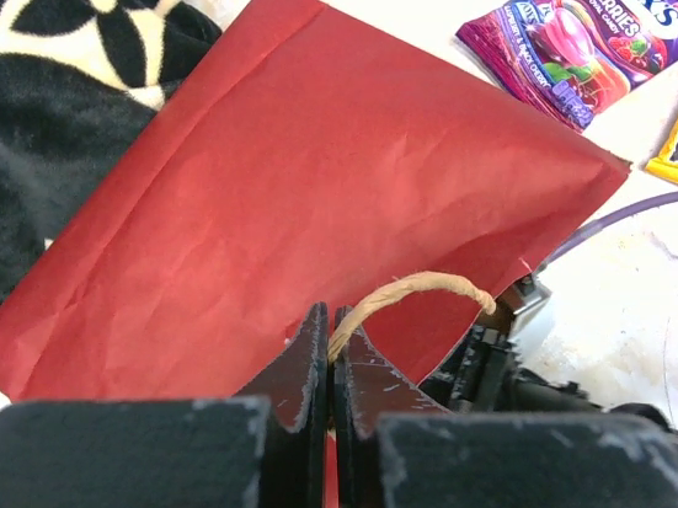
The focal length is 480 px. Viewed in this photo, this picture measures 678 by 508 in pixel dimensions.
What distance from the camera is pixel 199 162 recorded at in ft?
0.936

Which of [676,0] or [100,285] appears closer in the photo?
[100,285]

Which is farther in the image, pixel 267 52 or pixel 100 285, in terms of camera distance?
pixel 267 52

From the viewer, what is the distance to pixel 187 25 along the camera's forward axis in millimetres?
351

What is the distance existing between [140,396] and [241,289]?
0.264 feet

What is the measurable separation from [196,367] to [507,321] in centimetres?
18.8

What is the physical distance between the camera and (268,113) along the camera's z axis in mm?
288

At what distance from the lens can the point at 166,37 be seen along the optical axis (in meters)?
0.313

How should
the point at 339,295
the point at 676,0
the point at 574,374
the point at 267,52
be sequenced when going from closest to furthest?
the point at 339,295, the point at 267,52, the point at 574,374, the point at 676,0

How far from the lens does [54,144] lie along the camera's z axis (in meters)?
0.297

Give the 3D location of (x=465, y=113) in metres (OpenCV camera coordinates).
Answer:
(0.069, -0.076, 0.263)

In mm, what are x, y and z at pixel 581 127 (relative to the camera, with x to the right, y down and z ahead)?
(193, -101, 384)

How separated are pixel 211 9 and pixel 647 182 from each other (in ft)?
1.375

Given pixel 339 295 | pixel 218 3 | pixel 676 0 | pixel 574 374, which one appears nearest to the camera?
pixel 339 295

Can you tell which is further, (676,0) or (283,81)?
(676,0)

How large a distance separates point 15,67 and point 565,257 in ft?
1.294

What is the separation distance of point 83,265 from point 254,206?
10.8 cm

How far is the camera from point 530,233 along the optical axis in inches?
9.28

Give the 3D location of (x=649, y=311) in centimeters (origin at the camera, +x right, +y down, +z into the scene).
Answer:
(23.4, 4.4, 36.2)

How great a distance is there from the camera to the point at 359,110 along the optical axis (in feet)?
0.913

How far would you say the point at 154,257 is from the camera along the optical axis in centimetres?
27.4

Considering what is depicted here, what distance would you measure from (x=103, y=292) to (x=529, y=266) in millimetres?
232

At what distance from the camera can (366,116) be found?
27.6 centimetres
